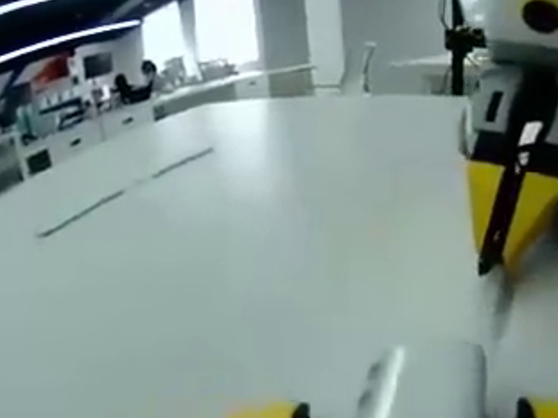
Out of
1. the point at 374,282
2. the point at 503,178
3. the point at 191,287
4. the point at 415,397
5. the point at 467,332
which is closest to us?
the point at 415,397

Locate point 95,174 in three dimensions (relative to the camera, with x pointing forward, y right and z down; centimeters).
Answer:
(62.0, -33.3, -6.2)

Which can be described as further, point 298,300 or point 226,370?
point 298,300

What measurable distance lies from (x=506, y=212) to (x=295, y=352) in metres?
0.125

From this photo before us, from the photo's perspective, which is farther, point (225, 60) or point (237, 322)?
point (225, 60)

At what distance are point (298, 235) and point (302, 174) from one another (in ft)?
0.434

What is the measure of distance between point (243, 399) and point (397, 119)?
51.1 cm

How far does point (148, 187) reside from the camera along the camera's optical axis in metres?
0.468

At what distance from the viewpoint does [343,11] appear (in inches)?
191.11

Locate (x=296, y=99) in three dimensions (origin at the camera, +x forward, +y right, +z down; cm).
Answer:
(96.2, 3.6, -28.2)

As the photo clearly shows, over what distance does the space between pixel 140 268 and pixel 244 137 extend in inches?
15.11

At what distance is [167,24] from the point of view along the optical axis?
20.574 feet

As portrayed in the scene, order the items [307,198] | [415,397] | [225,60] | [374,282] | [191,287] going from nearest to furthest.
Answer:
[415,397]
[374,282]
[191,287]
[307,198]
[225,60]

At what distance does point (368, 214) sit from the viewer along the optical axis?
0.271m

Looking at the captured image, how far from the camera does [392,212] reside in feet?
0.874

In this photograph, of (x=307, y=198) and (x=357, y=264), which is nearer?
(x=357, y=264)

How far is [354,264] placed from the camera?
8.49 inches

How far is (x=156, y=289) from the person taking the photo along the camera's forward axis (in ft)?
0.778

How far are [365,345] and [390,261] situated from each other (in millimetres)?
69

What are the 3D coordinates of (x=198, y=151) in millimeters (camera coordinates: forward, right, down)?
(572, -127, -86)

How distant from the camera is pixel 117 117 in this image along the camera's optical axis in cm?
238.8

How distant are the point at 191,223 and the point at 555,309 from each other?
28.0 centimetres

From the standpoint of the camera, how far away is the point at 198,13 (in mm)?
5810
